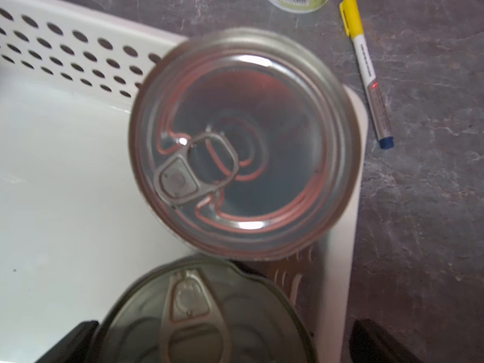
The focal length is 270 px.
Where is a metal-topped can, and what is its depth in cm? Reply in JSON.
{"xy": [244, 139], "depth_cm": 10.4}
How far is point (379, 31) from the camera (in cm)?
25.9
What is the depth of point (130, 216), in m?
0.199
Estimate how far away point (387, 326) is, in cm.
19.7
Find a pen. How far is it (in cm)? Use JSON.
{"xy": [348, 7], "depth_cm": 25.1}
